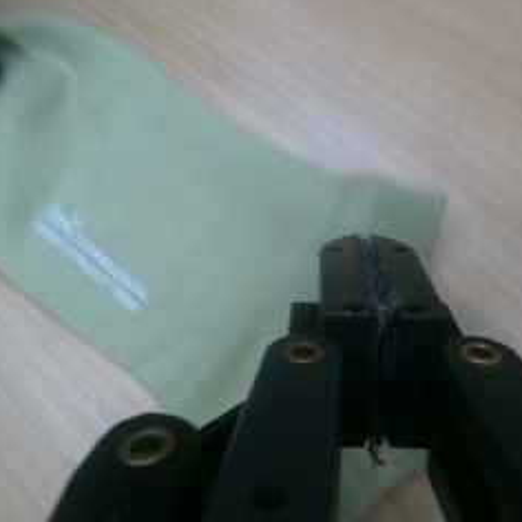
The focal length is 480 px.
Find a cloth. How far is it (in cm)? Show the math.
Pixel: (155, 222)
Edge pixels: (91, 339), (205, 102)
Size in pixels = √((205 - 91)² + (339 - 102)²) = 263 px
Actual size ≈ 8.1 cm
Depth = focal length × actual size / size in pixels = 480 × 8.1 / 263 = 14.8 cm
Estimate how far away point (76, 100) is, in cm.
15.4
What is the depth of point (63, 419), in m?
0.125
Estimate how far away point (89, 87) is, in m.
0.156
